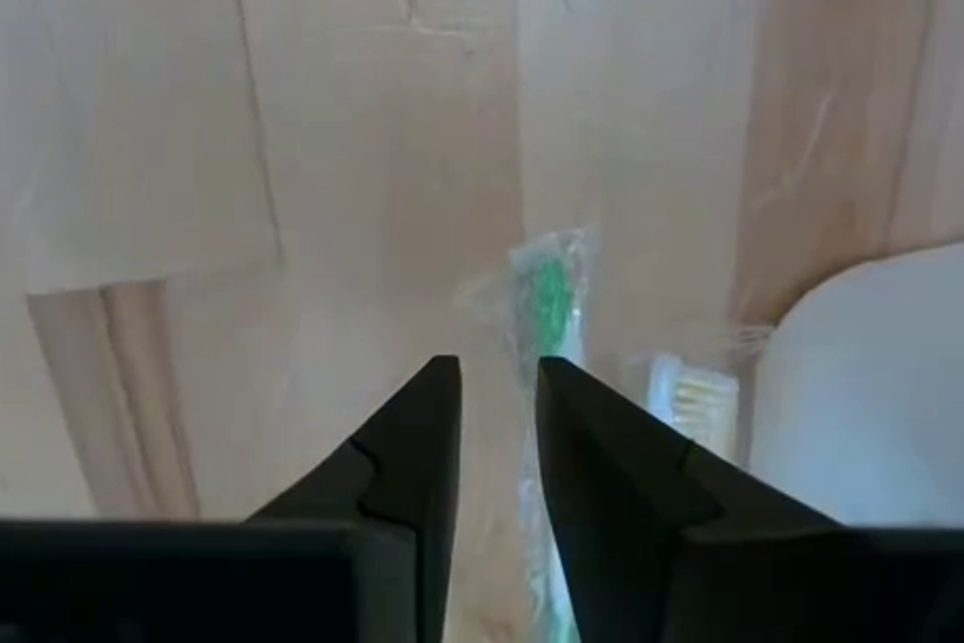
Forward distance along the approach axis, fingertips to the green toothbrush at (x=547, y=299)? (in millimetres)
Roughly 27 millimetres.

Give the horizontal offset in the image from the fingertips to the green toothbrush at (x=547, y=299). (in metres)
Something like 0.011 metres to the right.

